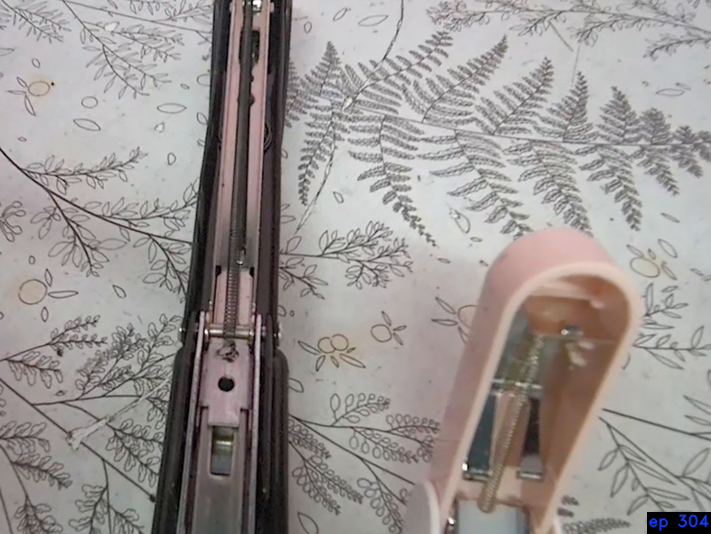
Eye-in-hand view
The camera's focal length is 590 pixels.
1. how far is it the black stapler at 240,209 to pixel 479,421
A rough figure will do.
8 centimeters
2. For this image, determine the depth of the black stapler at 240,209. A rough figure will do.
17 centimeters
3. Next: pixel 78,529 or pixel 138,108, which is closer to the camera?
Pixel 78,529
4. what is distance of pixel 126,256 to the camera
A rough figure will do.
18 centimeters
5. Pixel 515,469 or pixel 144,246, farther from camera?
Pixel 144,246
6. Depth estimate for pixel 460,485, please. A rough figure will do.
13 centimeters
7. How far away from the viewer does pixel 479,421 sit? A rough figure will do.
13 centimeters
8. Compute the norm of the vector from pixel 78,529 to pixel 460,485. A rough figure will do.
9 centimeters
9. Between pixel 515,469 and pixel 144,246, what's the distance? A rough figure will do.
12 centimeters
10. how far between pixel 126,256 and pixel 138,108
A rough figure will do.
7 centimeters
